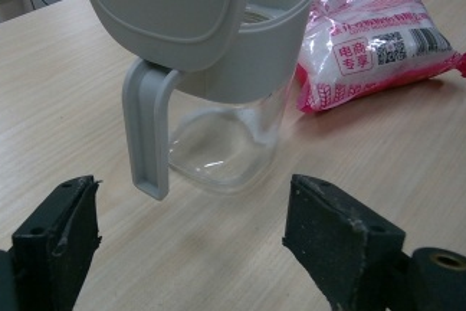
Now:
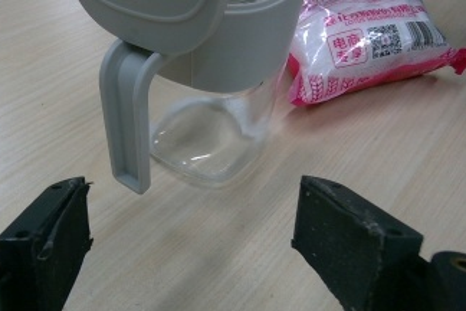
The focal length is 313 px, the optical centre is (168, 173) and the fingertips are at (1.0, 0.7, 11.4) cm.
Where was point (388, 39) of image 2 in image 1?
[393, 46]
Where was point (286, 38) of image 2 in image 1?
[294, 52]
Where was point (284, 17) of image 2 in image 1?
[292, 33]
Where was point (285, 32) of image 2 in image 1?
[293, 46]
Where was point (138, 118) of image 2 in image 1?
[159, 130]
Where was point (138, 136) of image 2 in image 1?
[159, 146]
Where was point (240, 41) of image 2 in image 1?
[252, 56]
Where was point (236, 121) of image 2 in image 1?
[248, 129]
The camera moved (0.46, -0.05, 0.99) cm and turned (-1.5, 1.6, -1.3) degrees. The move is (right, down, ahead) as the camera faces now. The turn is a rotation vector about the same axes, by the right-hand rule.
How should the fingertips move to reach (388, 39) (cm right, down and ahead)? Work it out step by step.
Same point in image 1: (393, 46)
Lens distortion: small
Without the rotation = (393, 46) rotated by (1.5, -1.6, 1.3) degrees = (385, 44)
Shift in y = 44 - 39 = 5 px, too small to triangulate
Depth by eye ≈ 21.9 cm
Right of the camera ≈ 15.6 cm
Down from the camera ≈ -9.4 cm
Offset = (right, down, depth) - fingertips = (15.6, -9.4, 21.9) - (1.0, 0.7, 11.4) = (14.6, -10.1, 10.5) cm
Would closing now pinch that exact spot? no
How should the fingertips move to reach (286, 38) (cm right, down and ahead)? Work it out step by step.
Same point in image 1: (294, 52)
Lens distortion: small
Without the rotation = (294, 52) rotated by (1.5, -1.6, 1.3) degrees = (288, 47)
Shift in y = 47 - 38 = 9 px, too small to triangulate
Depth by eye ≈ 13.8 cm
Right of the camera = (x - centre x) × depth / focal length = (286 - 168) × 13.8 / 313 = 5.2 cm
Down from the camera = (y - centre y) × depth / focal length = (38 - 173) × 13.8 / 313 = -6.0 cm
Offset = (right, down, depth) - fingertips = (5.2, -6.0, 13.8) - (1.0, 0.7, 11.4) = (4.2, -6.7, 2.4) cm
Would closing now pinch that exact spot? no
